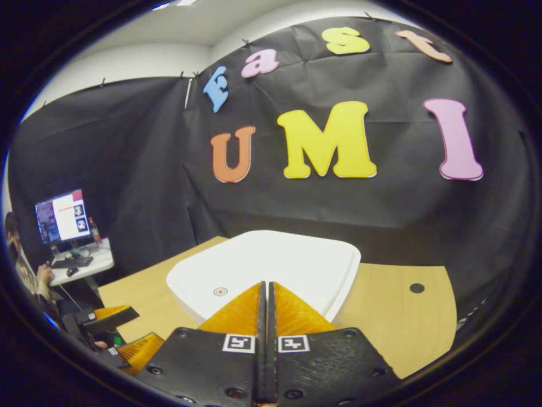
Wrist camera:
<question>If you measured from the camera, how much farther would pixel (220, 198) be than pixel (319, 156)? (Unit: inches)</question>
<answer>approx. 13.9 in</answer>
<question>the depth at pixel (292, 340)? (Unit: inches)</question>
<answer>approx. 2.3 in</answer>
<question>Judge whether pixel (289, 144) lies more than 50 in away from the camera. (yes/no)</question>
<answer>no</answer>
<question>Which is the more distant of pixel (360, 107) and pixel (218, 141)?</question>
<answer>pixel (218, 141)</answer>
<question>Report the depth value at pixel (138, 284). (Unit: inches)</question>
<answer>approx. 20.5 in</answer>
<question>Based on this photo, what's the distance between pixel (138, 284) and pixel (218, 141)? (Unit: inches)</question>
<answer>approx. 34.9 in</answer>
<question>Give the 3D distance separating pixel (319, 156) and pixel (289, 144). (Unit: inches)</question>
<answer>approx. 5.2 in</answer>
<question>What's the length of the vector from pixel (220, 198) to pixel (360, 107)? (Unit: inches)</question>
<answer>approx. 32.2 in</answer>
